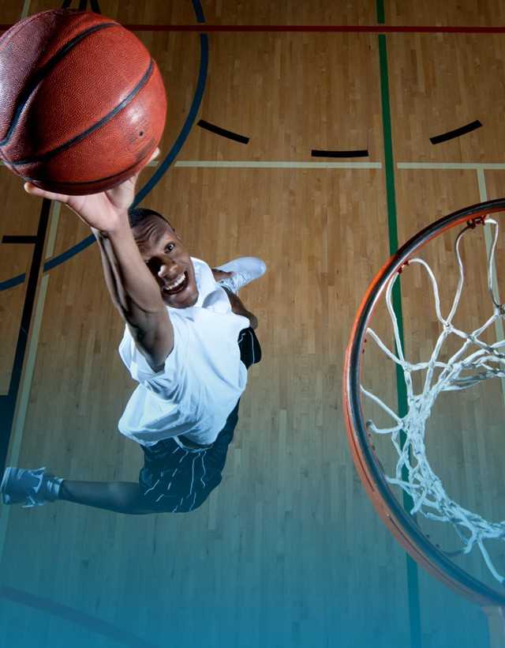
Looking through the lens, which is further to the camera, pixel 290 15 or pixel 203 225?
pixel 290 15

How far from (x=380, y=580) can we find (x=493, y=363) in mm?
1085

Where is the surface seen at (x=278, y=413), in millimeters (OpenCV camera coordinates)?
(115, 402, 3447)

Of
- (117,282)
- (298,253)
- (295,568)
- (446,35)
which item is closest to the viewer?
(117,282)

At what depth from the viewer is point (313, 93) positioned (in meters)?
4.28

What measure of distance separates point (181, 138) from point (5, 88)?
2.31 meters

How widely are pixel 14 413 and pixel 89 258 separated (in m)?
0.85

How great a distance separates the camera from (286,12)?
4.61 metres

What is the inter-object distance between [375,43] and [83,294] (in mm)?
2242

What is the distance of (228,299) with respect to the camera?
3.56 meters

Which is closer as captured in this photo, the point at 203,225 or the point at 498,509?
the point at 498,509

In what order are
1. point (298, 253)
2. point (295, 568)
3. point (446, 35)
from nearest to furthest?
point (295, 568)
point (298, 253)
point (446, 35)

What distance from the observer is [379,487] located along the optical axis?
2447 mm

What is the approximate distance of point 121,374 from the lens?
355cm

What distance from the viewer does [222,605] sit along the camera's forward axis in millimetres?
3139

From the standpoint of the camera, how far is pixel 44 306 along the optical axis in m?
3.72

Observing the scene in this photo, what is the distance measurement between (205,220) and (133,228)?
0.53 metres

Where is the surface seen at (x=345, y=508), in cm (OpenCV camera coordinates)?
(39, 78, 327)

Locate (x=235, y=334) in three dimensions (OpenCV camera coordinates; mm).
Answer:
(-77, 48, 3482)

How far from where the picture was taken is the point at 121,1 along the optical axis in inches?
185

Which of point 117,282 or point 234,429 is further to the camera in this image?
point 234,429

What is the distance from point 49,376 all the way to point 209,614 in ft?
4.23

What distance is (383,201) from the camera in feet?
12.8
